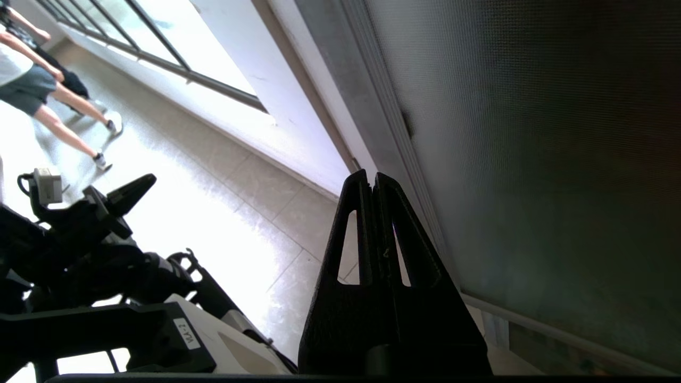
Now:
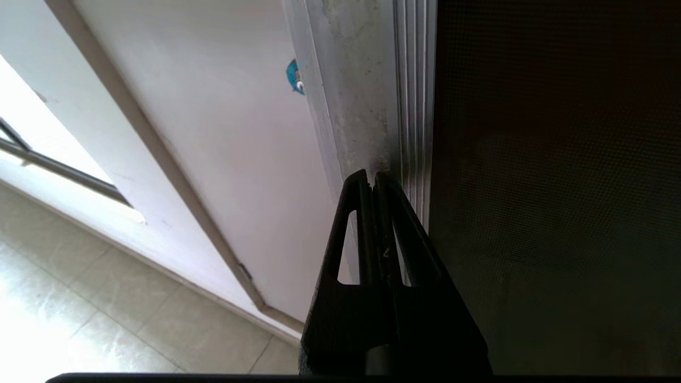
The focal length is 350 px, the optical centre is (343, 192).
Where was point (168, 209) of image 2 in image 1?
[293, 106]
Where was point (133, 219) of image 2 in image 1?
[266, 123]
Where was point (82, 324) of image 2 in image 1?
[234, 211]
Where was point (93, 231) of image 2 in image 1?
[237, 140]
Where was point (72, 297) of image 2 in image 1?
[226, 191]
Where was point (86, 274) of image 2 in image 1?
[234, 174]
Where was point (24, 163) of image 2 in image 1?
[187, 81]
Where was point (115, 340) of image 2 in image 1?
[257, 225]
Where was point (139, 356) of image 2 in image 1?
[274, 237]
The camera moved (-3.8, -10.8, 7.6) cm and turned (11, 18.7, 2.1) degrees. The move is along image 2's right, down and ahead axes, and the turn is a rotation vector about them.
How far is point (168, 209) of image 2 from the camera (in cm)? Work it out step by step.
Match in image 1: (293, 106)
Lens distortion: small
Corrected for the turn = (293, 106) rotated by (-11, -18.7, -2.1) degrees = (167, 174)
Disparity in y = 174 - 209 = -35 px
Pixels from centre = 174 - 192 = -18 px
Depth = (focal length * move down - pixels from centre * move ahead) / disparity = (350 * (-10.8) - (-18) * 7.6) / (-35) = (-3780 - (-136.8)) / (-35) = -3643.2 / (-35) = 104.1 cm
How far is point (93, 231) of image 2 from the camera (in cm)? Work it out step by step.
Match in image 1: (237, 140)
Lens distortion: small
Corrected for the turn = (237, 140) rotated by (-11, -18.7, -2.1) degrees = (94, 212)
Disparity in y = 212 - 231 = -19 px
Pixels from centre = 212 - 192 = 20 px
Depth = (focal length * move down - pixels from centre * move ahead) / disparity = (350 * (-10.8) - 20 * 7.6) / (-19) = (-3780 - 152) / (-19) = -3932 / (-19) = 206.9 cm
